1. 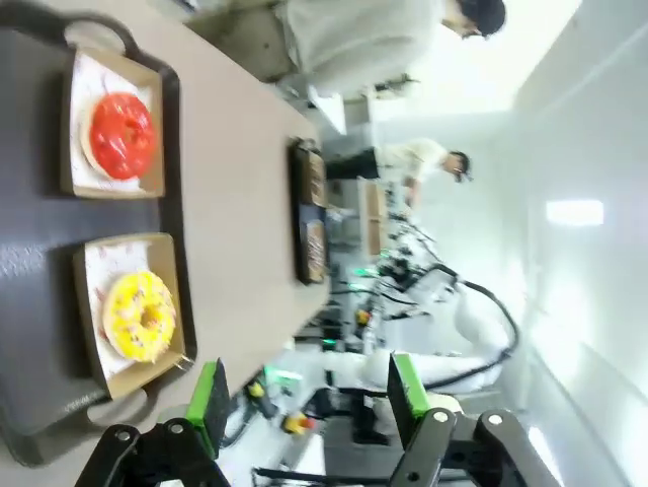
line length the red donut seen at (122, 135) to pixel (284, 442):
113.8 cm
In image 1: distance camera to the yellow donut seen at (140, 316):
33.8 cm
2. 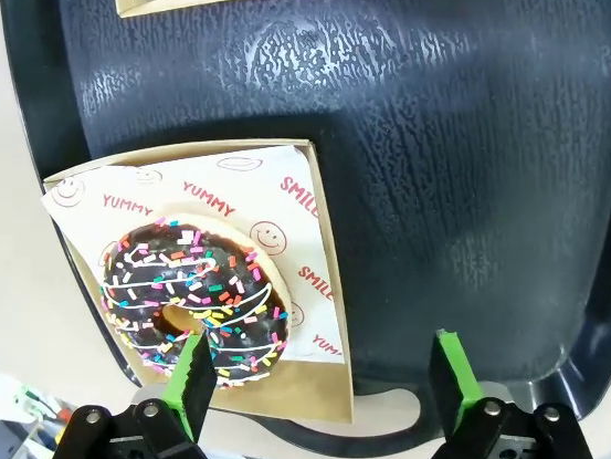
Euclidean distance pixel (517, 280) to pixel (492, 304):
1.7 cm
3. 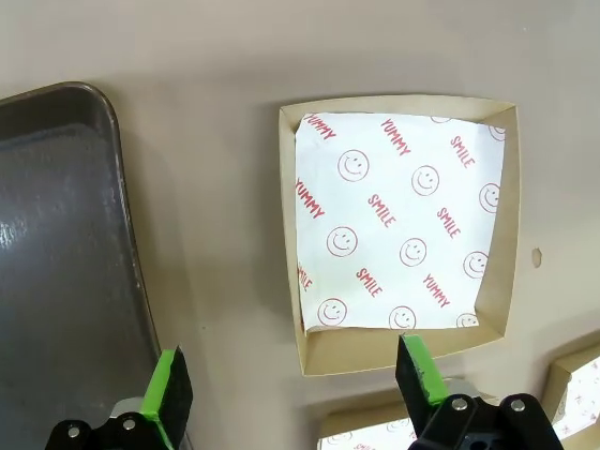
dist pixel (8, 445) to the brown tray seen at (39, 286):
17.6 cm
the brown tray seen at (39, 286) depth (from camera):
20.6 cm
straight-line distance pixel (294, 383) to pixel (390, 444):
9.1 cm
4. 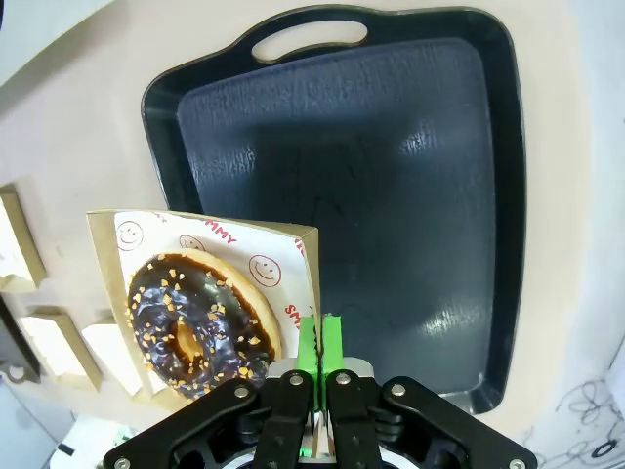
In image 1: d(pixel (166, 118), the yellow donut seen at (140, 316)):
25.0 cm
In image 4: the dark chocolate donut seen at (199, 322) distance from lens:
13.4 cm
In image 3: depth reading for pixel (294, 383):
24.3 cm
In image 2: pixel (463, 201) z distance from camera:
15.2 cm
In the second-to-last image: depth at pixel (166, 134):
20.4 cm
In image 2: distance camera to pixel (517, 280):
16.2 cm
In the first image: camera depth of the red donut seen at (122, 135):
31.0 cm
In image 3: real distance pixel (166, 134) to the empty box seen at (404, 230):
14.9 cm
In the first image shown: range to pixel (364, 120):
426.4 cm
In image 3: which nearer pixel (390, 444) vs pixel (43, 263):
Pixel (43, 263)
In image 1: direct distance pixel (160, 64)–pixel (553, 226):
382.3 cm
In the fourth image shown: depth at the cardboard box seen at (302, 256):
14.0 cm
